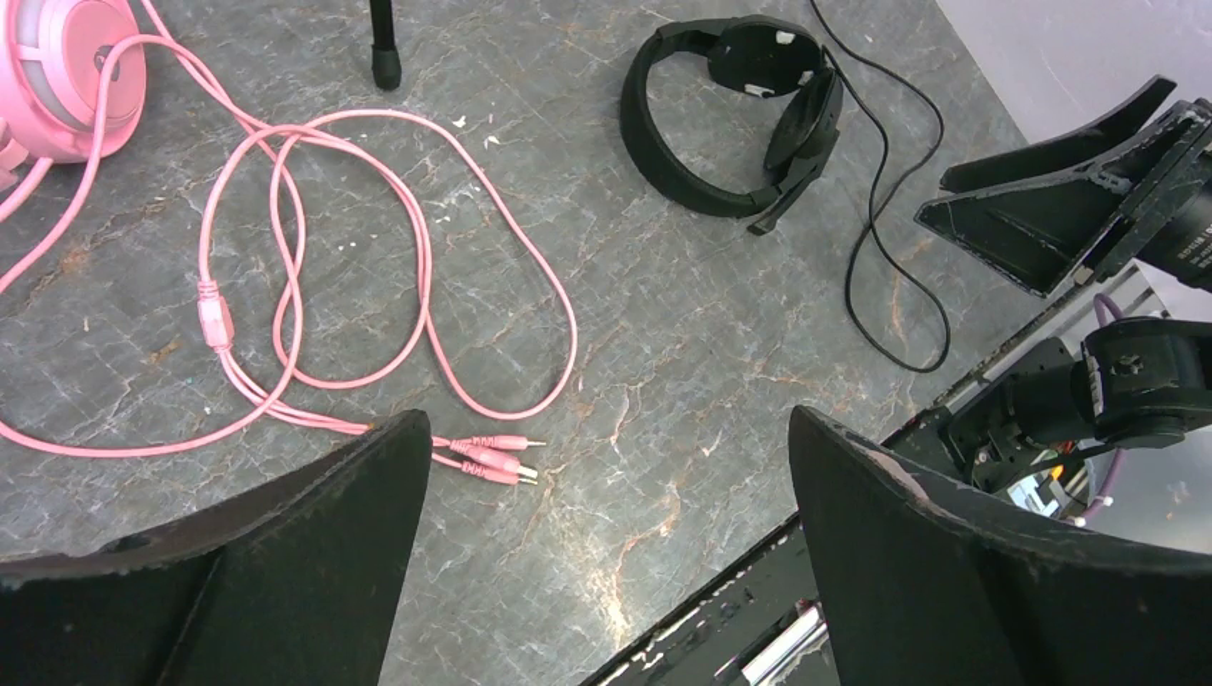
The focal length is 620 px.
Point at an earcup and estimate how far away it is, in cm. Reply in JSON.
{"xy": [60, 35], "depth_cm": 27.0}
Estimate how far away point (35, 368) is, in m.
0.299
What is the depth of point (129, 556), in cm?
6.8
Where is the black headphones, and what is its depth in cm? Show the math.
Location: (763, 56)
Endpoints: (629, 72), (830, 150)
Size in pixels = √((830 - 629)² + (150 - 72)²) = 216 px
Real size ≈ 16.6 cm
Depth = focal length × real size / size in pixels = 620 × 16.6 / 216 = 47.6 cm
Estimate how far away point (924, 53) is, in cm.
66.1
